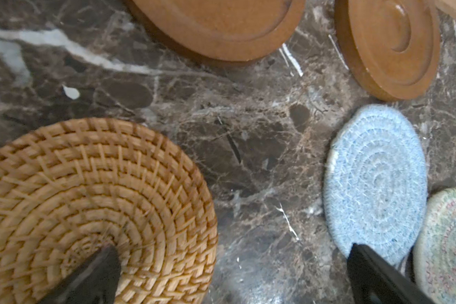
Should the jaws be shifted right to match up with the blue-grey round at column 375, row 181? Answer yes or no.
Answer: yes
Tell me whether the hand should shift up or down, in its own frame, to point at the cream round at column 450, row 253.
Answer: down
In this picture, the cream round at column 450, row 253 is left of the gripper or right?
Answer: right
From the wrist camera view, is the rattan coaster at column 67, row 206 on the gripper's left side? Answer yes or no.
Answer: yes
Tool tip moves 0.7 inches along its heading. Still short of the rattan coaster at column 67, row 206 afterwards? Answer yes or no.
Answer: no
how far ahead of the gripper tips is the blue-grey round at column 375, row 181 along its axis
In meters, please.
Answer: 0.067 meters
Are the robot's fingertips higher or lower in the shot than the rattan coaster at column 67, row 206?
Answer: lower
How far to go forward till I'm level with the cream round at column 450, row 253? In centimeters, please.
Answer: 6.9 centimeters
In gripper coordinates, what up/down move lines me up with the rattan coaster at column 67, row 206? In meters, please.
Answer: up 0.021 meters
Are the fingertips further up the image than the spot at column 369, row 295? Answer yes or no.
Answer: yes
